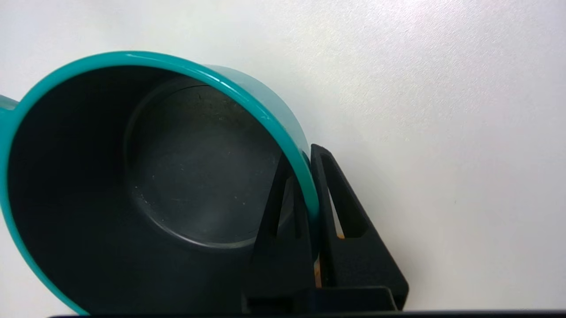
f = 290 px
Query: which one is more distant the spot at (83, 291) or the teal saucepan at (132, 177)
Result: teal saucepan at (132, 177)
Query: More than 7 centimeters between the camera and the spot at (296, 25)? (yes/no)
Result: yes
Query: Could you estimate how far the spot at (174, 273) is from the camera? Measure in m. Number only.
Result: 0.105
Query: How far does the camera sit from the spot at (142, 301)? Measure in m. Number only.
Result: 0.094
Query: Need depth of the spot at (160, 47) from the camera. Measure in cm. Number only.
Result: 19.5
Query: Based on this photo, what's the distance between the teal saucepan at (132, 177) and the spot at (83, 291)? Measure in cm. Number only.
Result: 4.3
